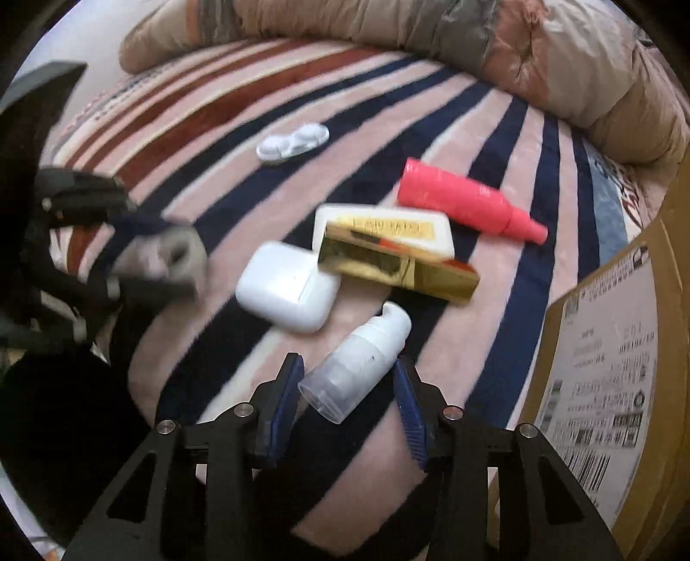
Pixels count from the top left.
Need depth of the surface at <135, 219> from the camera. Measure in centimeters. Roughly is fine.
Approx. 12 centimeters
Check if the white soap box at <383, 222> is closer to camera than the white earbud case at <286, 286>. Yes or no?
No
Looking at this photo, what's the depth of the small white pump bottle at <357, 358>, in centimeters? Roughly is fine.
Approx. 10 centimeters
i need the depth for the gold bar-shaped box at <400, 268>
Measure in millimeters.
Approx. 126 millimeters
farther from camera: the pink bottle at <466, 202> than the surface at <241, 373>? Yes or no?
Yes
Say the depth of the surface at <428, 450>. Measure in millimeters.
Approx. 62 millimeters
